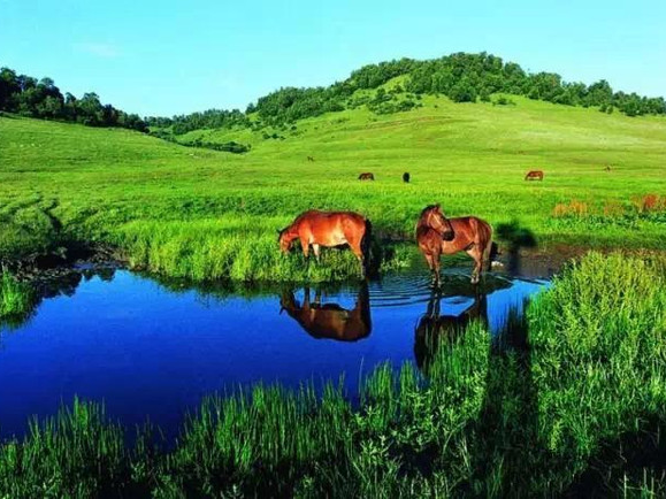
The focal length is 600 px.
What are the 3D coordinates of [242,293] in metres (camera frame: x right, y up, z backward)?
(-2.26, -1.10, -14.97)

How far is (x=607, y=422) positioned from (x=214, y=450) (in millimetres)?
4318

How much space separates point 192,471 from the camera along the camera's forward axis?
20.5ft

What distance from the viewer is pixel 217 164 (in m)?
61.7

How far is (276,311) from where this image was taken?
13.5m

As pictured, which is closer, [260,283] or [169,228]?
[260,283]

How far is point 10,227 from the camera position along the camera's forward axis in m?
20.3

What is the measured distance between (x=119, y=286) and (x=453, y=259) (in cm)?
997

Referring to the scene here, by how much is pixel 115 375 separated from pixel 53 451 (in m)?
3.68

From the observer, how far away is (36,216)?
974 inches

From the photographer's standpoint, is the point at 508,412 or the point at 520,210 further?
the point at 520,210

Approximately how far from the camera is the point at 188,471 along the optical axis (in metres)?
6.24

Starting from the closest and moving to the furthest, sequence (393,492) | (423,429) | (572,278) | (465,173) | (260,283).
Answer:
1. (393,492)
2. (423,429)
3. (572,278)
4. (260,283)
5. (465,173)

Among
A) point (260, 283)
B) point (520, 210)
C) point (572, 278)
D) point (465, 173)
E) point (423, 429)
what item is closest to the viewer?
point (423, 429)

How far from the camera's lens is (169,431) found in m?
7.71

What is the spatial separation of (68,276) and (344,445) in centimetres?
1320

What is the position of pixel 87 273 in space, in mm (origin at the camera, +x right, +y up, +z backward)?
(-7302, -703, -17901)

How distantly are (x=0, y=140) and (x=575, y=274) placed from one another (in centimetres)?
6663

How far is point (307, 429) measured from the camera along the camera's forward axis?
6616 millimetres

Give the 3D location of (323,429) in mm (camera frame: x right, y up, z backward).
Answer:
(-105, -2053, -6859)

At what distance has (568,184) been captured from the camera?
4580cm

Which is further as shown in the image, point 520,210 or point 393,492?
point 520,210

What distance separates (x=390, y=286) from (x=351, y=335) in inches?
152
